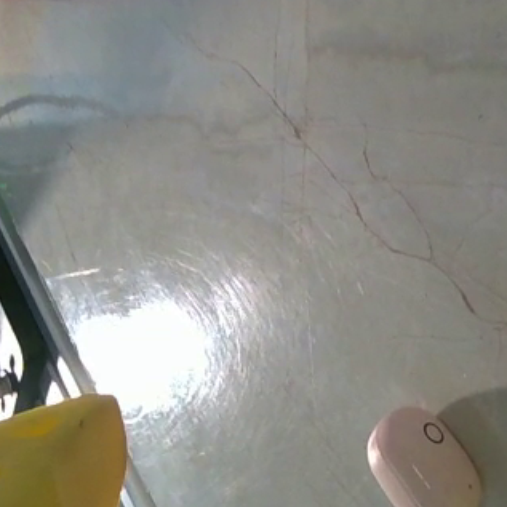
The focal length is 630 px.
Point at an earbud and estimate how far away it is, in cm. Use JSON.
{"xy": [426, 466], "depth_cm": 11.0}
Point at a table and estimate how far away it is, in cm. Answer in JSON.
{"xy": [485, 91], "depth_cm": 10.0}
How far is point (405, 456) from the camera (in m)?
0.111
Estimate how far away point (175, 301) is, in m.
0.181
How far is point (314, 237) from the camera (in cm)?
13.5
